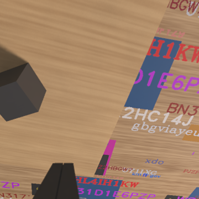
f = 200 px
<question>I need to line up with the cube. How far sideways (m)? Leave out the unit. Count left as positive.</question>
<answer>0.042</answer>
<question>Would moving the gripper 0.03 m in its pointing direction leave it still before the cube? (Y/N)</question>
<answer>Y</answer>
